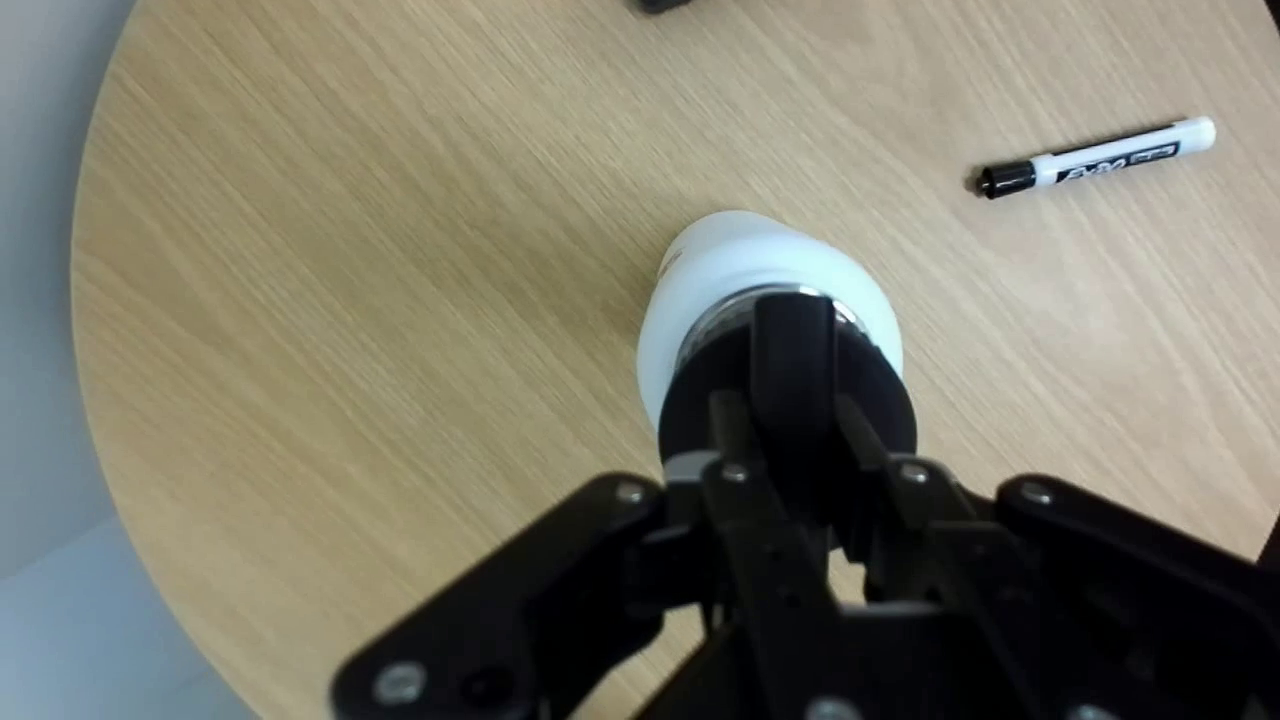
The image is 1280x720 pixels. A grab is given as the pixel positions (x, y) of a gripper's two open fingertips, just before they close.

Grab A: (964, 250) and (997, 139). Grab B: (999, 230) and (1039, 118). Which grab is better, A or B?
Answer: B

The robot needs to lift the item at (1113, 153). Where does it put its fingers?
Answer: [[1082, 125], [1088, 193]]

